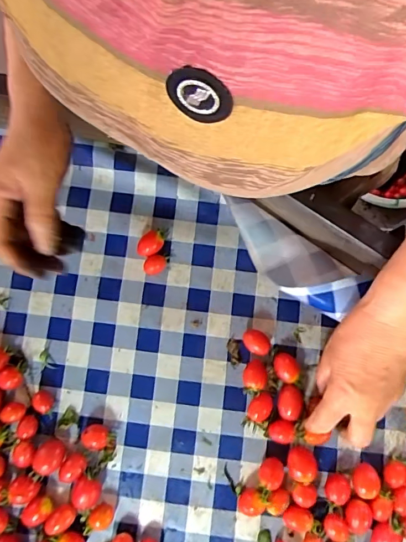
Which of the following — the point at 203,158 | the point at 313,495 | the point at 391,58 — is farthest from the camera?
the point at 313,495

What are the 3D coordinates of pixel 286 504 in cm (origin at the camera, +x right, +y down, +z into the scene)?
(8.2, 22.9, 42.2)

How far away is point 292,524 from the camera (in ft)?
1.389

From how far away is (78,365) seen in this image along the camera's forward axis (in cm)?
45.1

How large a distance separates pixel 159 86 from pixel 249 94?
0.176 ft

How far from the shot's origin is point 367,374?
363mm

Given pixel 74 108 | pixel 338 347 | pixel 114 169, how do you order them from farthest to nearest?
pixel 114 169 → pixel 338 347 → pixel 74 108

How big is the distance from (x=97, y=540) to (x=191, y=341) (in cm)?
22.1

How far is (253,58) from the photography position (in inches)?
7.51

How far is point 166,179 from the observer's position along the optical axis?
1.560 ft

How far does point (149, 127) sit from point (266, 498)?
0.360m

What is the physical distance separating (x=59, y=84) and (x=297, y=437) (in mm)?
381

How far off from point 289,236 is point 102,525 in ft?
1.124

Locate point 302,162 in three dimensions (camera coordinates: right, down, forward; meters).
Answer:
(0.054, -0.059, 0.232)

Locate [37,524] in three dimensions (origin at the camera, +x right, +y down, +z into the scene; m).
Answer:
(-0.164, 0.251, 0.419)

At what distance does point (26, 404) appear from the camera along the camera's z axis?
17.55 inches

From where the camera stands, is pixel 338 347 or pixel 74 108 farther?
pixel 338 347

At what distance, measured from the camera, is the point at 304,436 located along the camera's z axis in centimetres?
43.3

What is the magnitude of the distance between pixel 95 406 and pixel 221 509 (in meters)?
0.166

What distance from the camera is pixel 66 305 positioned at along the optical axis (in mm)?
462

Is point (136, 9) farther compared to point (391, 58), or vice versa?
point (136, 9)

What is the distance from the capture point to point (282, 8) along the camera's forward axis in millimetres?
171

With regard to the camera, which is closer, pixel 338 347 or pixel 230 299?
pixel 338 347
